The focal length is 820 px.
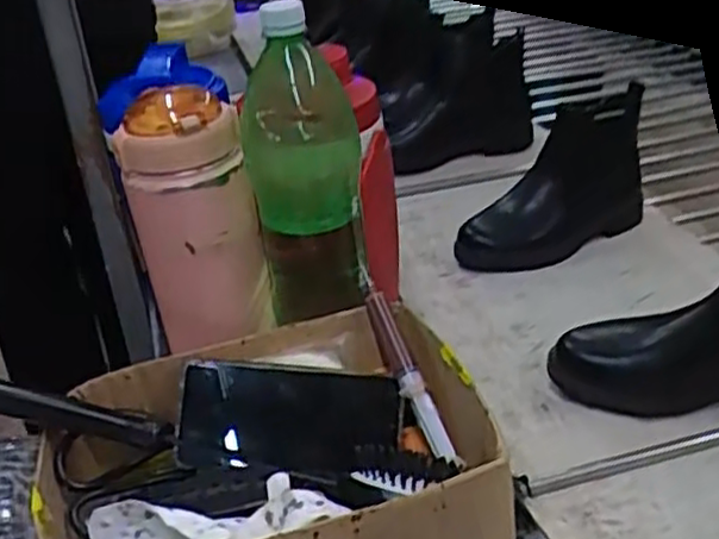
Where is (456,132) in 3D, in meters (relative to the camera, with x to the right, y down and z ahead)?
(0.143, -0.202, 1.217)

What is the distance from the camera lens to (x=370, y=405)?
1.996 feet

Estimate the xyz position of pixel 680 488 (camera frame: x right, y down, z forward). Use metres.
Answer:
(0.242, 0.165, 0.621)

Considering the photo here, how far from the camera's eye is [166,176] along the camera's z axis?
1.924ft

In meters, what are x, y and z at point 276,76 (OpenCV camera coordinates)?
(-0.060, -0.140, 0.600)

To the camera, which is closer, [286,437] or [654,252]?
[286,437]

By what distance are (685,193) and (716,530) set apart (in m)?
0.586

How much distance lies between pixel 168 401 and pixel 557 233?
50.7cm

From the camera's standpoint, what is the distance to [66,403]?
1.755 feet

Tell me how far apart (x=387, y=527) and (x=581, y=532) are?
20.2 centimetres

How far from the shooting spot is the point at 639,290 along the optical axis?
0.856 meters

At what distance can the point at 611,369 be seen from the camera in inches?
26.94

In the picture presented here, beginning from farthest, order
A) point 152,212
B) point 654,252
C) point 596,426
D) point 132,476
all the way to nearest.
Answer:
point 654,252
point 596,426
point 152,212
point 132,476

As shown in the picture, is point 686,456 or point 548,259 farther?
point 548,259

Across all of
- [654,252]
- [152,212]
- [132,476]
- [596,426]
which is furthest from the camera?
[654,252]

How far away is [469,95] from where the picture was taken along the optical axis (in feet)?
3.991

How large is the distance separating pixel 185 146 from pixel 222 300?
0.511ft

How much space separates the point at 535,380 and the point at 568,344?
0.051 meters

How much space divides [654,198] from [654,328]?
1.345ft

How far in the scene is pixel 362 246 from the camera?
0.648 m

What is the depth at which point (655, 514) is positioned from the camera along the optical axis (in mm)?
601

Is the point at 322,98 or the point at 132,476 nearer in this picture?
the point at 132,476

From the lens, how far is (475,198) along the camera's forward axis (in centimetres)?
100.5
